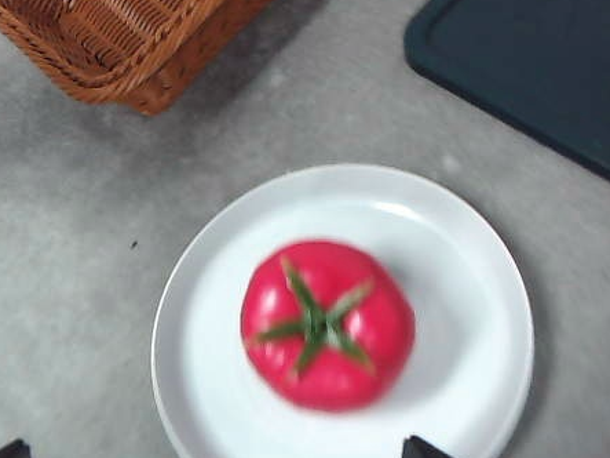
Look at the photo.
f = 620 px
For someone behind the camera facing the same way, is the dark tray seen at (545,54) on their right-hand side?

yes

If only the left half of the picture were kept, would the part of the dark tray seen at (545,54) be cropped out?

yes

